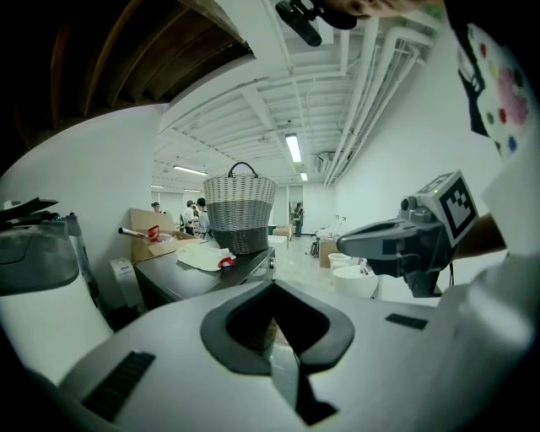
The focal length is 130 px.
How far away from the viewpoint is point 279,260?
3093 mm

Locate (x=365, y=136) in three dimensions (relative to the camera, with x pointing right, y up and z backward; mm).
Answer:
(1466, 1239, -1483)

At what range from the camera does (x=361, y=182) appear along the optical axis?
7.321ft

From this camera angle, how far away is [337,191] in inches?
165.21

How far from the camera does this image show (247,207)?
63.0cm

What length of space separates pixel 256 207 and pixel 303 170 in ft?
13.099

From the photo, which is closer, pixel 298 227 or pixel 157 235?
pixel 157 235

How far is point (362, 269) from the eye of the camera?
55.76 inches

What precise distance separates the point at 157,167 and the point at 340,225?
5.922 metres

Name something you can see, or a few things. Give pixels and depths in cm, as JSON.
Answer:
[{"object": "wicker basket", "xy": [241, 214], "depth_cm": 62.6}]

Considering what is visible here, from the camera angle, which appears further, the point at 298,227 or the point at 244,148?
the point at 298,227

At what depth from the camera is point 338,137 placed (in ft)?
7.300

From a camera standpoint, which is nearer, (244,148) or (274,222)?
(244,148)

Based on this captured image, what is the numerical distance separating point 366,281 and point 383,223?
6.026ft

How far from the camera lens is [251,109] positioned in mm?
1592

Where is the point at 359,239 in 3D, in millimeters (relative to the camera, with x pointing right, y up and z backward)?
(112, -29, -141)

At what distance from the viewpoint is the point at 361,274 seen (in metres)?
1.403

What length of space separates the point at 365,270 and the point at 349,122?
2.004 metres
